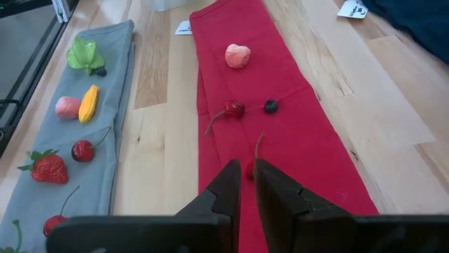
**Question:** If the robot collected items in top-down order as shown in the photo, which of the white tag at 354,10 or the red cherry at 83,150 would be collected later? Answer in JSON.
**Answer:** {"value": "the red cherry"}

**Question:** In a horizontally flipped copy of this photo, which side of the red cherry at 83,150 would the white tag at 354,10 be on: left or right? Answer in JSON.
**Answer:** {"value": "left"}

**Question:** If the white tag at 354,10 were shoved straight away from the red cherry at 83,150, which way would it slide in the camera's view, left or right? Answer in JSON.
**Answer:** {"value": "right"}

